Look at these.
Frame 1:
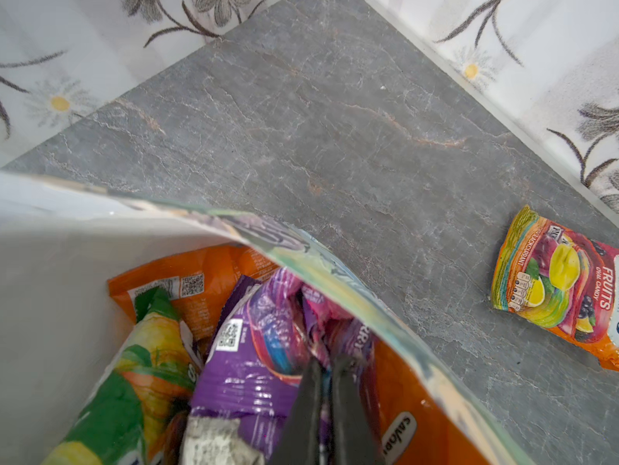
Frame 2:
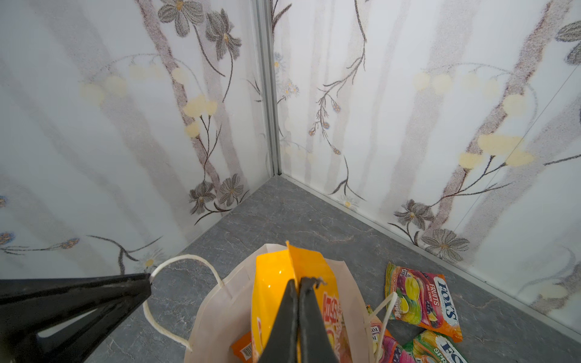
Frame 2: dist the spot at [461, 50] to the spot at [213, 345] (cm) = 57
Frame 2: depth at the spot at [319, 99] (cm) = 57
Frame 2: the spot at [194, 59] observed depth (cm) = 46
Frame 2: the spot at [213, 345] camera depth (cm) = 24
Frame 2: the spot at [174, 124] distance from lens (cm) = 47
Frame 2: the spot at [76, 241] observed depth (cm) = 40
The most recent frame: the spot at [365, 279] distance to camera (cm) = 52
